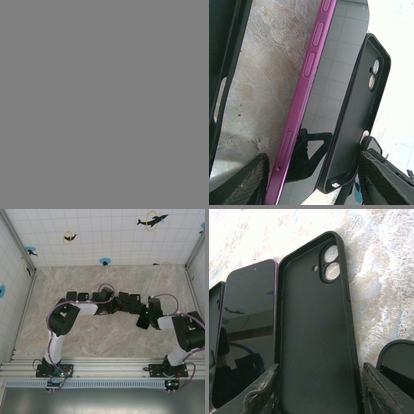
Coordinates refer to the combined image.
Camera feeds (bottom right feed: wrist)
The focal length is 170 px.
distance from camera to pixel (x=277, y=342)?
149 mm.
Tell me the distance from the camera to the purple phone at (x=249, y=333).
175 mm.
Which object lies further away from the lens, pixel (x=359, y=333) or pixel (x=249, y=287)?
Pixel (x=249, y=287).
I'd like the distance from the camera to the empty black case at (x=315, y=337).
133 mm.
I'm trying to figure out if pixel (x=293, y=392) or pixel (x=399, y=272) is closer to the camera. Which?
Pixel (x=399, y=272).
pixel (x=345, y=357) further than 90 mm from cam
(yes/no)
Yes.
